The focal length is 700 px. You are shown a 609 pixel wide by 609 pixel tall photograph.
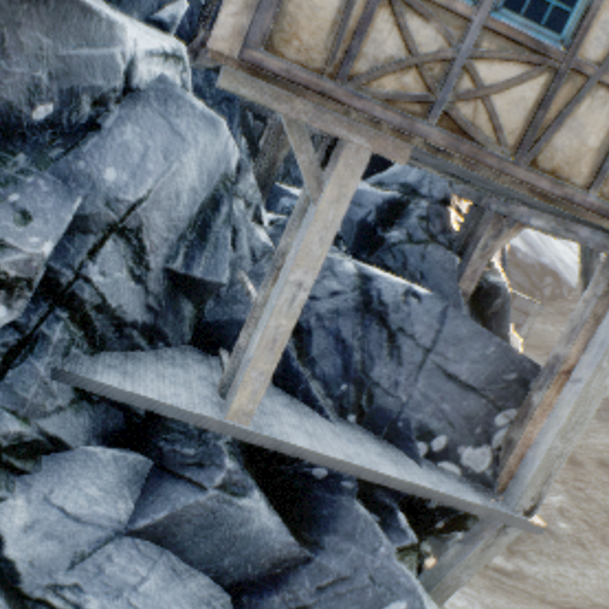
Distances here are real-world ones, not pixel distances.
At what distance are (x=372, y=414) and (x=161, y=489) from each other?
2624 millimetres

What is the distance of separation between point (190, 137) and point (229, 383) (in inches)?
99.0

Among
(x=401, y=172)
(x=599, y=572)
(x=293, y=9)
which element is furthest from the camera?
(x=599, y=572)

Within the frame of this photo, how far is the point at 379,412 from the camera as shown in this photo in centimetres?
830

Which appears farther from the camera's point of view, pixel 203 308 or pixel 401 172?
pixel 401 172

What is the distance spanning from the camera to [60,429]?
6510 mm

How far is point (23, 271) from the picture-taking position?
5415 mm

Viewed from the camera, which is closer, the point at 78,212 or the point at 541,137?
the point at 78,212

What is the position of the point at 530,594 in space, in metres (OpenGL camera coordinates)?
(5.89, -7.79, -19.76)

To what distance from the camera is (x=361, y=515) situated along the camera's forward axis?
740 centimetres

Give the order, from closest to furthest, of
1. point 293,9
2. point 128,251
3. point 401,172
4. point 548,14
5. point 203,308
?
point 293,9 < point 548,14 < point 128,251 < point 203,308 < point 401,172

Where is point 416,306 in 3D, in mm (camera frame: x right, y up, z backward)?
(1283, -32, -8746)

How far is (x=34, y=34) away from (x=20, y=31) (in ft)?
0.41

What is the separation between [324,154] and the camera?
6.66 m

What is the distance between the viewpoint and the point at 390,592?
709cm

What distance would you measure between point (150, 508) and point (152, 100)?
13.3 feet

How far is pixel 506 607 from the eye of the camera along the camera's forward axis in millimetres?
19014

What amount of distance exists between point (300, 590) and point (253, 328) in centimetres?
270

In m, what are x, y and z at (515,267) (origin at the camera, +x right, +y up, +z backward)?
(9.25, 1.67, -33.46)

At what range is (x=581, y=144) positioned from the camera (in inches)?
256

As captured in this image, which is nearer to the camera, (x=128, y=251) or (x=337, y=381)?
(x=128, y=251)

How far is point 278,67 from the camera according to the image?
5.68 m

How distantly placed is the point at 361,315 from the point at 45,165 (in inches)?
172
